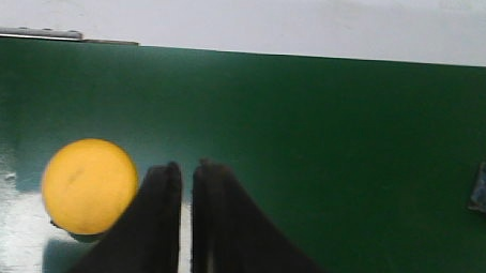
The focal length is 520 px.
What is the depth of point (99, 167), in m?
0.218
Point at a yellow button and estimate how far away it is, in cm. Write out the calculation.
Pixel: (91, 177)
Opposite edges: (57, 225), (117, 145)
Size in pixels = √((117 - 57)² + (225 - 145)²) = 100 px
Real size ≈ 4.0 cm
Depth = focal length × real size / size in pixels = 520 × 4.0 / 100 = 20.8 cm
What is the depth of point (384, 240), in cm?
30.3
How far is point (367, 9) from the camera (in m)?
0.429
